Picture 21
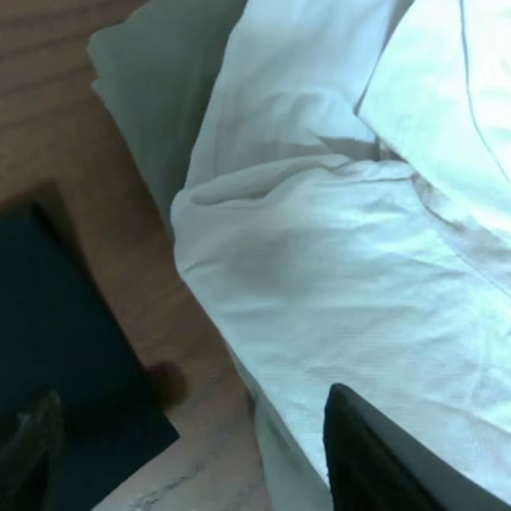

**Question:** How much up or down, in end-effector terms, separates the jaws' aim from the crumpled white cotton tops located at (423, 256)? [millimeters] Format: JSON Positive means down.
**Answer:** {"down_mm": -4}

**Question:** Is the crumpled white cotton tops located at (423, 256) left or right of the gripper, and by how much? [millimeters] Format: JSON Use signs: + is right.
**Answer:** {"right_mm": 81}

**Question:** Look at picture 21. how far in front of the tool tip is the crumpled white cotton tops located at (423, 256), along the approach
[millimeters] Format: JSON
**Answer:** {"answer_mm": 74}

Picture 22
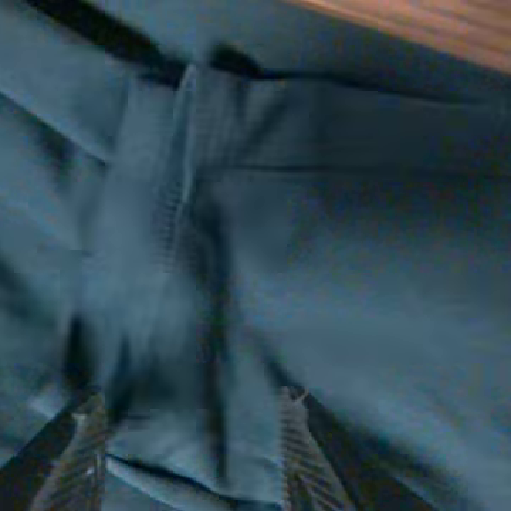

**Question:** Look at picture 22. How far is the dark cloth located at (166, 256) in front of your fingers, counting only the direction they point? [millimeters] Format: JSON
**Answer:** {"answer_mm": 74}

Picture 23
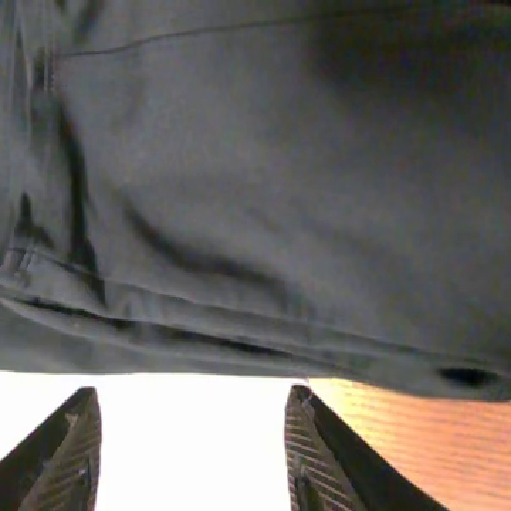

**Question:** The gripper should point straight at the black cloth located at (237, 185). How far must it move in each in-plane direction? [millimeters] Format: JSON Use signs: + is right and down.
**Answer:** {"right_mm": 19, "down_mm": -15}

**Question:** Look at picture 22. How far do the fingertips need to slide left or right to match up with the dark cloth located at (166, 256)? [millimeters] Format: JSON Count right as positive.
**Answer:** {"right_mm": -9}

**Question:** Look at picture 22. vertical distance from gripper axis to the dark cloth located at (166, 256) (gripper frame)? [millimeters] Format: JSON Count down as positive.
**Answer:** {"down_mm": -3}

